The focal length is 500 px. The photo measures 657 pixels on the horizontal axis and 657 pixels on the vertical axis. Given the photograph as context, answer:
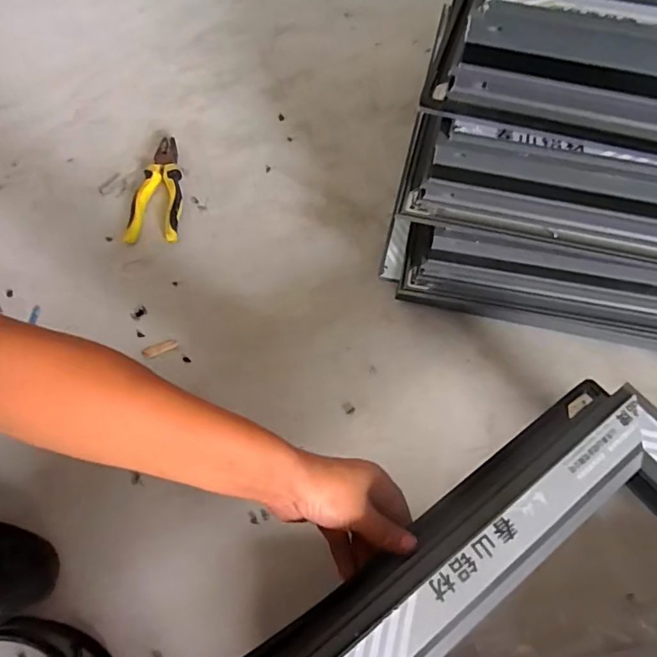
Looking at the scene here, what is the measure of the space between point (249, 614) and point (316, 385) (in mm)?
233

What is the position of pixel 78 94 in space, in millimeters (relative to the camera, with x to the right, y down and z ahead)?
(-409, -382, 811)

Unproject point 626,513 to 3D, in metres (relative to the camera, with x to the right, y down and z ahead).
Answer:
(0.301, 0.187, 0.501)

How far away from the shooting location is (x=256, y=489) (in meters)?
0.364

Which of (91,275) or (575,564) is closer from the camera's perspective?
(575,564)

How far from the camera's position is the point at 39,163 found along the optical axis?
0.732 metres

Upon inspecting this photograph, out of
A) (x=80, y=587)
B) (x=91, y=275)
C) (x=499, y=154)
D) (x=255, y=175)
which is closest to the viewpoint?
(x=499, y=154)

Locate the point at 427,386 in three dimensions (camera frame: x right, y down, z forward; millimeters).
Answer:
(111, 65, 558)

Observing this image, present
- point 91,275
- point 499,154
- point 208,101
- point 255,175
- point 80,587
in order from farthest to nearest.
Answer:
point 208,101, point 255,175, point 91,275, point 80,587, point 499,154

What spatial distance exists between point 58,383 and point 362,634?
0.251m

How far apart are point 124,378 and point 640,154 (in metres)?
0.432

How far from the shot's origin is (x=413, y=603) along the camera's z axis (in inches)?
12.42

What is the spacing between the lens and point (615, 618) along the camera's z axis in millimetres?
441

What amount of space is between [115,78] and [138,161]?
0.210m

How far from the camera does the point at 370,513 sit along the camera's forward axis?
0.380 m

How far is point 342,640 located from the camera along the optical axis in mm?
314

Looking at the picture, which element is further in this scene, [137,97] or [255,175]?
[137,97]

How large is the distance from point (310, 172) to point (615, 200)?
0.431m

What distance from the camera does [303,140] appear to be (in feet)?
2.510

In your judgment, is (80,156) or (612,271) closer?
(612,271)

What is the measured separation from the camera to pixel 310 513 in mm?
365

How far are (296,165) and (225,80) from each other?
8.85 inches

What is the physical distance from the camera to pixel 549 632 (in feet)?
1.432
